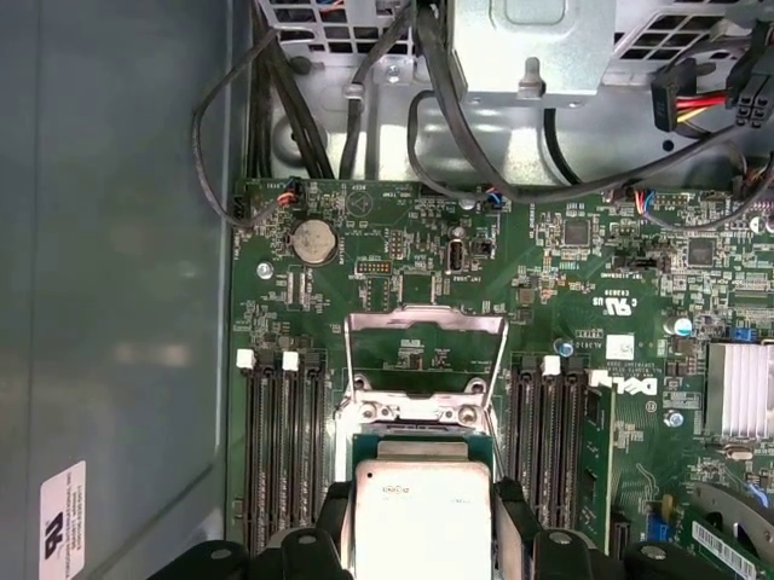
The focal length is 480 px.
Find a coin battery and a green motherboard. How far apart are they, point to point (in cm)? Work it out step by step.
Coin battery: at (313, 241), depth: about 22.1 cm
Green motherboard: at (570, 278), depth: about 22.4 cm
Offset in the image plane: about 12.1 cm
Depth offset = 22.4 - 22.1 = 0.3 cm
Distance = sqrt(offset in the image plane^2 + depth offset^2) = sqrt(12.1^2 + 0.3^2) = 12.1 cm
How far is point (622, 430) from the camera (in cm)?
22.4
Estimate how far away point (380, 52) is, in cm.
21.9
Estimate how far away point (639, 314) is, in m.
0.22
